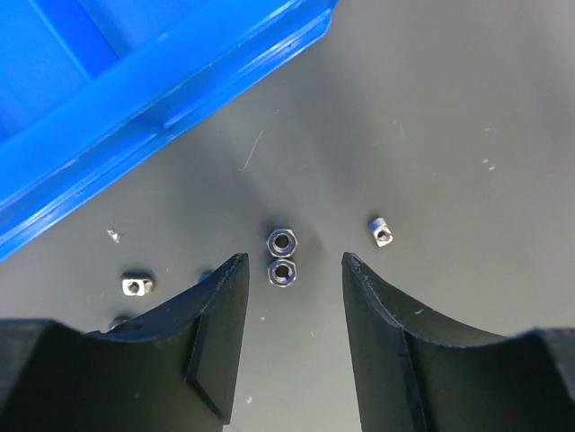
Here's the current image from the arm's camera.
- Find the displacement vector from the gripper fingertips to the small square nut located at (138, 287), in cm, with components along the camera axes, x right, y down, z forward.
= (-7.3, 1.4, 1.5)
